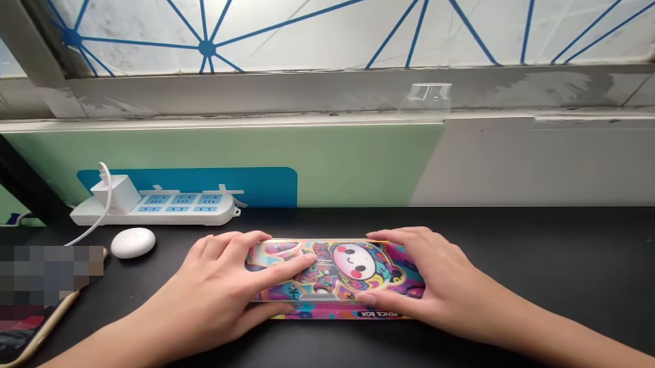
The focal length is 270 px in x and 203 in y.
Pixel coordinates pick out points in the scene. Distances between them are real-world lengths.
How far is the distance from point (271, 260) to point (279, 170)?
200mm

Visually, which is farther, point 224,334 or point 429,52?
point 429,52

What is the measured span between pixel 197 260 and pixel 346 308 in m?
0.16

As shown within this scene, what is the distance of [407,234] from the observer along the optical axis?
0.27 metres

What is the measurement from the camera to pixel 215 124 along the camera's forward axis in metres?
0.36

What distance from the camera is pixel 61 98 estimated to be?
0.34 meters

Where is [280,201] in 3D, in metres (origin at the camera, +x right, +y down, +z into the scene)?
(-0.078, 0.037, 0.438)

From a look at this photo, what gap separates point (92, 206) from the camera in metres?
0.33

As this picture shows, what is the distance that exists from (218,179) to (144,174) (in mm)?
115

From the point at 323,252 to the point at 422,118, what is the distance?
10.36 inches

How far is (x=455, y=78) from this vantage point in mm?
430

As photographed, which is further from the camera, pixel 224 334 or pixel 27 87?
pixel 27 87

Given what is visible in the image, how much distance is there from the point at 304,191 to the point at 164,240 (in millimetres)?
229

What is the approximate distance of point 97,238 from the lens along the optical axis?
0.33 meters

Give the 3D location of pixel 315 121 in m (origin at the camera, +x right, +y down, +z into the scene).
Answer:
(-0.019, -0.111, 0.377)

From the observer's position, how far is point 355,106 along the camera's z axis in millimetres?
427

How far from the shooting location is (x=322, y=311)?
250 mm

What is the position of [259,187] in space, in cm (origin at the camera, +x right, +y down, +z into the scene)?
(-10.9, 0.7, 41.9)

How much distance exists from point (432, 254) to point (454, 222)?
0.26 meters

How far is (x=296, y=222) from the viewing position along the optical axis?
0.47 metres
